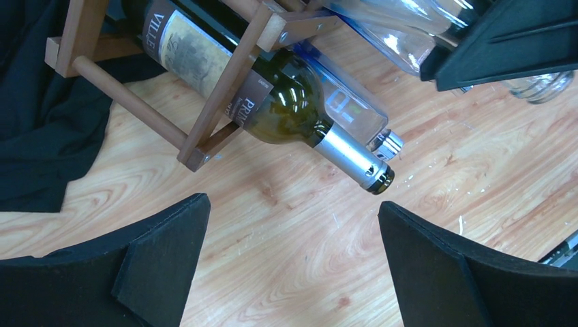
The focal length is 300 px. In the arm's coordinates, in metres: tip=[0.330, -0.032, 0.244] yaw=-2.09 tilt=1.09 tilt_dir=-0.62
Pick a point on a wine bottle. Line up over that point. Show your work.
Wine bottle: pixel (191, 30)
Going straight down, the gripper lands at: (259, 218)
Error right in the image ≈ -0.064 m
Error up in the image ≈ 0.119 m
Image right, in the arm's axes = (cos(yaw), sin(yaw)) = (cos(-2.09), sin(-2.09)) = (-0.496, -0.868)
Image up, in the arm's axes = (-sin(yaw), cos(yaw)) = (0.868, -0.496)
Move = error right · image right + error up · image up = -0.064 · (-0.496, -0.868) + 0.119 · (0.868, -0.496) = (0.135, -0.003) m
New position = tip + move = (0.330, -0.032) + (0.135, -0.003) = (0.465, -0.035) m
Distance to move = √(0.135² + (-0.003)²) = 0.135 m
Lined up already (within 0.02 m)? 0.135 ≥ 0.02, so no
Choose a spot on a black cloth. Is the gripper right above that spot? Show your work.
Black cloth: pixel (54, 107)
Going straight down, the gripper lands at: (259, 218)
Error right in the image ≈ -0.225 m
Error up in the image ≈ 0.109 m
Image right, in the arm's axes = (cos(yaw), sin(yaw)) = (cos(-2.09), sin(-2.09)) = (-0.496, -0.868)
Image up, in the arm's axes = (-sin(yaw), cos(yaw)) = (0.868, -0.496)
Move = error right · image right + error up · image up = -0.225 · (-0.496, -0.868) + 0.109 · (0.868, -0.496) = (0.206, 0.141) m
New position = tip + move = (0.330, -0.032) + (0.206, 0.141) = (0.536, 0.109) m
Distance to move = √(0.206² + 0.141²) = 0.250 m
Lined up (within 0.02 m)? 0.250 ≥ 0.02, so no
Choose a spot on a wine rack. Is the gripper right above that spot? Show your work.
Wine rack: pixel (279, 27)
Going straight down, the gripper lands at: (259, 218)
Error right in the image ≈ -0.011 m, after correcting for the viewing angle (in raw pixels, the point is right of the landing spot)
Error up in the image ≈ 0.093 m
Image right, in the arm's axes = (cos(yaw), sin(yaw)) = (cos(-2.09), sin(-2.09)) = (-0.496, -0.868)
Image up, in the arm's axes = (-sin(yaw), cos(yaw)) = (0.868, -0.496)
Move = error right · image right + error up · image up = -0.011 · (-0.496, -0.868) + 0.093 · (0.868, -0.496) = (0.086, -0.037) m
New position = tip + move = (0.330, -0.032) + (0.086, -0.037) = (0.416, -0.069) m
Distance to move = √(0.086² + (-0.037)²) = 0.094 m
Lined up (within 0.02 m)? 0.094 ≥ 0.02, so no
